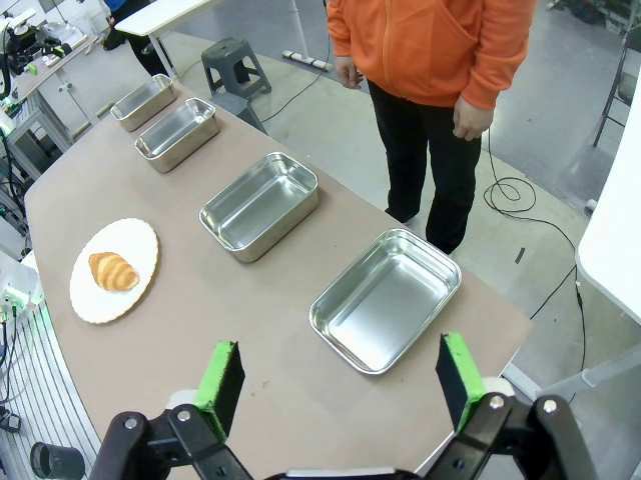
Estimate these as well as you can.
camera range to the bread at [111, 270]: 22.2 inches
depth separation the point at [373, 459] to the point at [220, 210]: 8.5 inches
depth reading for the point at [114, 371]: 20.0 inches
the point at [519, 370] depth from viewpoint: 44.5 inches
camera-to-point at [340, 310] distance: 19.4 inches
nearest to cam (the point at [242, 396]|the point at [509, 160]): the point at [242, 396]
